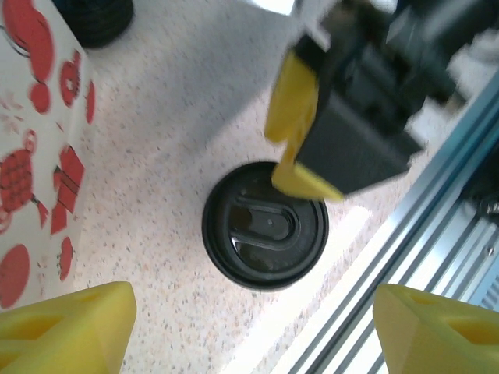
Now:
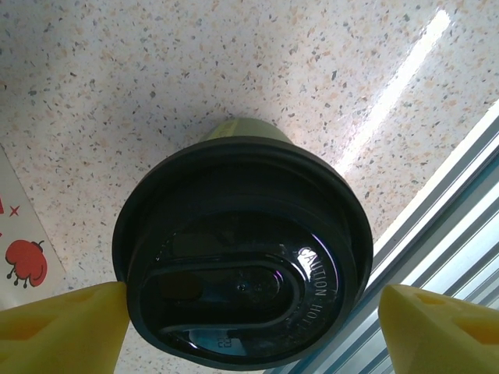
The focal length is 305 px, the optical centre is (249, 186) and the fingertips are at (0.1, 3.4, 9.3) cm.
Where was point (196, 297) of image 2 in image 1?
[246, 226]
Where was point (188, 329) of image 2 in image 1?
[238, 240]
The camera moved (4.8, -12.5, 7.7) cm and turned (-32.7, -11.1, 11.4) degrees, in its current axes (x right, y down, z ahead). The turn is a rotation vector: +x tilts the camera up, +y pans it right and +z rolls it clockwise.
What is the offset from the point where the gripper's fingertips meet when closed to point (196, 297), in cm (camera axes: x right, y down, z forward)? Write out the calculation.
In image 1: (246, 226)
Lens distortion: small
Corrected for the turn = (246, 226) rotated by (32.7, 11.1, -11.4) degrees = (299, 35)
Disparity in y = 35 - 297 = -262 px
Pixels from centre = 35 - 186 = -151 px
Depth = (focal length * move down - pixels from centre * move ahead) / disparity = (305 * (-12.5) - (-151) * 7.7) / (-262) = (-3812.5 - (-1162.7)) / (-262) = -2649.8 / (-262) = 10.1 cm
Right of the camera = (x - centre x) * depth / focal length = (196 - 249) * 10.1 / 305 = -1.8 cm
Down from the camera = (y - centre y) * depth / focal length = (297 - 186) * 10.1 / 305 = 3.7 cm
From the fingertips = (right, down, depth) - fingertips = (-1.8, 3.7, 10.1) - (0.1, 3.4, 9.3) = (-1.9, 0.3, 0.8) cm
Would the fingertips close on that exact spot? maybe
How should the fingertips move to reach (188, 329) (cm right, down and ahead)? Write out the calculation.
In image 1: (238, 240)
Lens distortion: small
Corrected for the turn = (238, 240) rotated by (32.7, 11.1, -11.4) degrees = (293, 54)
Disparity in y = 54 - 329 = -275 px
Pixels from centre = 54 - 186 = -132 px
Depth = (focal length * move down - pixels from centre * move ahead) / disparity = (305 * (-12.5) - (-132) * 7.7) / (-275) = (-3812.5 - (-1016.4)) / (-275) = -2796.1 / (-275) = 10.2 cm
Right of the camera = (x - centre x) * depth / focal length = (188 - 249) * 10.2 / 305 = -2.0 cm
Down from the camera = (y - centre y) * depth / focal length = (329 - 186) * 10.2 / 305 = 4.8 cm
From the fingertips = (right, down, depth) - fingertips = (-2.0, 4.8, 10.2) - (0.1, 3.4, 9.3) = (-2.1, 1.4, 0.9) cm
Would the fingertips close on that exact spot? maybe
